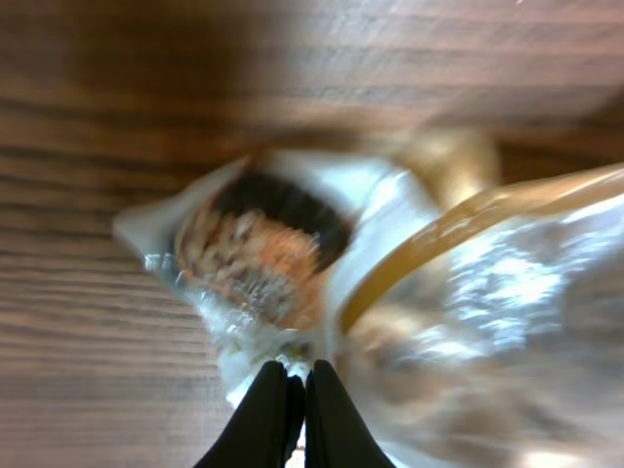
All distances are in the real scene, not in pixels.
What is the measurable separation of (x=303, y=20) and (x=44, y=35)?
0.158 ft

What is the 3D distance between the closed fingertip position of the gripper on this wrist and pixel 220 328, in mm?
22

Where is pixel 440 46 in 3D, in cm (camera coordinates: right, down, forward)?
(2.6, -3.8, 8.6)

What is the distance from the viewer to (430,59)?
8.7cm

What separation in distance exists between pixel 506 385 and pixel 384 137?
0.083 m

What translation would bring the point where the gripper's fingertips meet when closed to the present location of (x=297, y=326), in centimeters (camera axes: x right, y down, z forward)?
(0.3, -1.2, 0.7)

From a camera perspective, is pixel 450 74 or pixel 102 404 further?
pixel 102 404

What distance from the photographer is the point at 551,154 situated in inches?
3.94

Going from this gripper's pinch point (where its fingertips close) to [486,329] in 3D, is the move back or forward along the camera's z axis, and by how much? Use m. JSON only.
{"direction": "forward", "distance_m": 0.019}

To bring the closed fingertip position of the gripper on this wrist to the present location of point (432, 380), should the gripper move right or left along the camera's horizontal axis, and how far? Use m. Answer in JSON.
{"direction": "right", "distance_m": 0.040}

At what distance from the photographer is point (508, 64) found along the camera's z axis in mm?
90

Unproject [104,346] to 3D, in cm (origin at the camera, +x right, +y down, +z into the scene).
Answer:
(-5.2, 2.8, 10.3)

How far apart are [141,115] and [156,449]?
95 mm

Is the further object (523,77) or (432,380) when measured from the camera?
(432,380)

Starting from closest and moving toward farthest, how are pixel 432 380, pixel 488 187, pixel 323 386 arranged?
1. pixel 323 386
2. pixel 488 187
3. pixel 432 380

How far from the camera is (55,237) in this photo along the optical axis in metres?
0.090

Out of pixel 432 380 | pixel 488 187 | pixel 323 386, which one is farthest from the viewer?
pixel 432 380

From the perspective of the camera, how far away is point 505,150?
9.8 centimetres

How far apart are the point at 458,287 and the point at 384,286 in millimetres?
19

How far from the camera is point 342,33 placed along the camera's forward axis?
0.271ft

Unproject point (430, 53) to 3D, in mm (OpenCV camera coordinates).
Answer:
(24, -36, 87)

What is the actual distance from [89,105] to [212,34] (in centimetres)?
2.8

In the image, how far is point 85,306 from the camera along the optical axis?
9.8 centimetres

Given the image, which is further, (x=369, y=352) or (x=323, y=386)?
(x=369, y=352)

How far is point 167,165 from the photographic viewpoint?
0.288ft

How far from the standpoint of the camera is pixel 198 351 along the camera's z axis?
0.108 m

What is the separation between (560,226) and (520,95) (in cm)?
3.5
